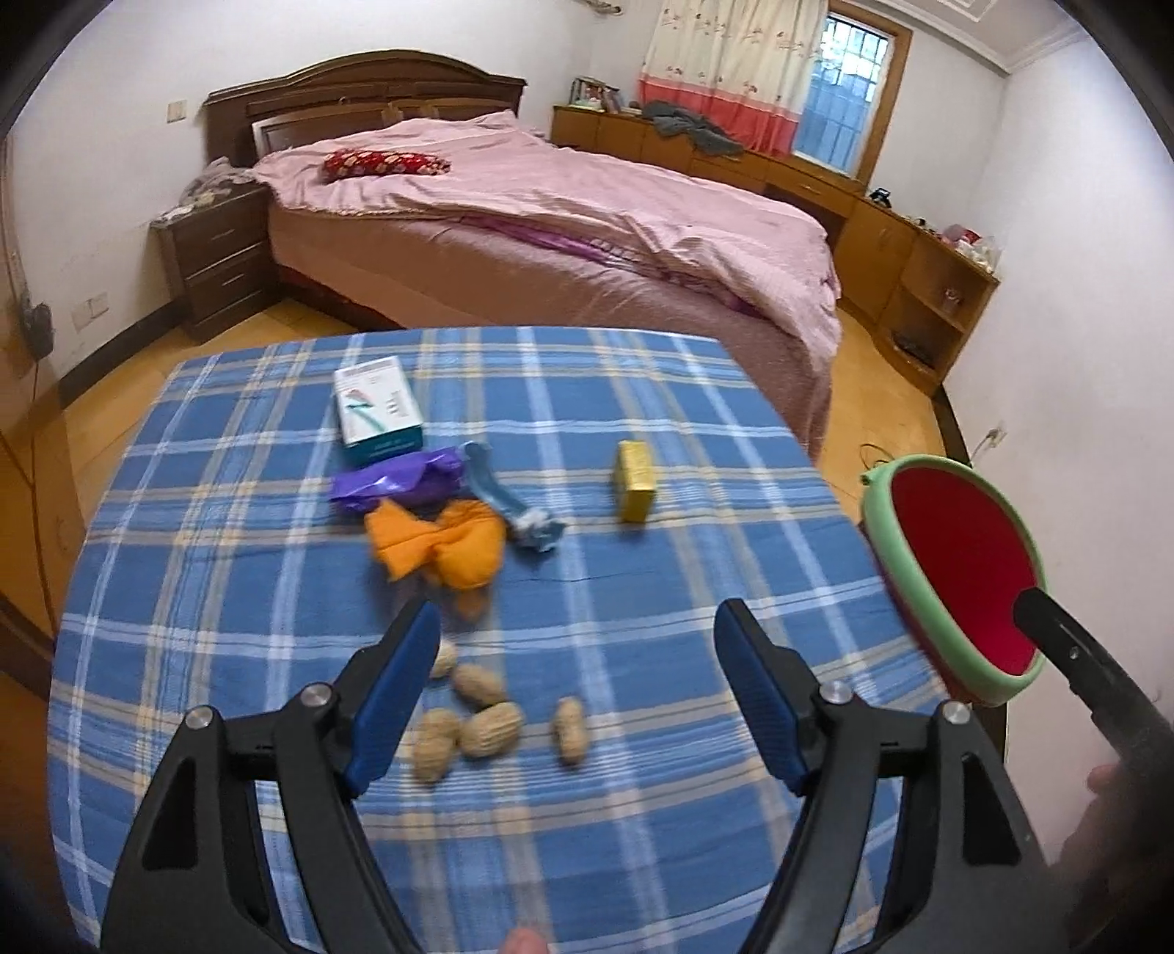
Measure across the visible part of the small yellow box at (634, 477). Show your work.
Actual size ≈ 4.9 cm
Endpoints: (634, 440), (634, 522)
Size in pixels = 522 − 440 = 82 px
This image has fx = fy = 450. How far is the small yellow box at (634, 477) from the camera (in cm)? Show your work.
Depth = focal length × actual size / size in pixels = 450 × 4.9 / 82 = 26.9 cm
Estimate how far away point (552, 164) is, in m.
1.502
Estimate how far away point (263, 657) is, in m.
0.165
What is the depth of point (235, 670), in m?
0.156
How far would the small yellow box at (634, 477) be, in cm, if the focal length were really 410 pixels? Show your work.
Depth = focal length × actual size / size in pixels = 410 × 4.9 / 82 = 24.5 cm
